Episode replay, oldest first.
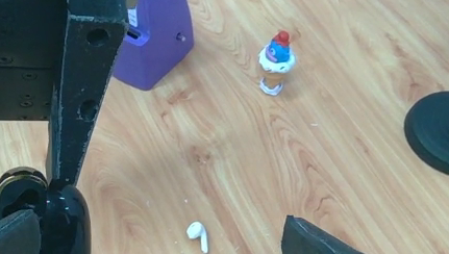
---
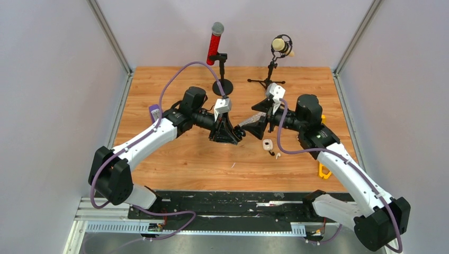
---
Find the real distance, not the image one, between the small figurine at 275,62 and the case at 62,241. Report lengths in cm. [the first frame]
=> 38.5 centimetres
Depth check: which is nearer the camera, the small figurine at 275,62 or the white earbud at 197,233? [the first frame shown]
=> The white earbud
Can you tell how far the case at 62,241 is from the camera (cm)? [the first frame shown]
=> 16.0 centimetres
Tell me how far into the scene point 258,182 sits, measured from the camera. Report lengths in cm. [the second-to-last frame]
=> 47.9 centimetres
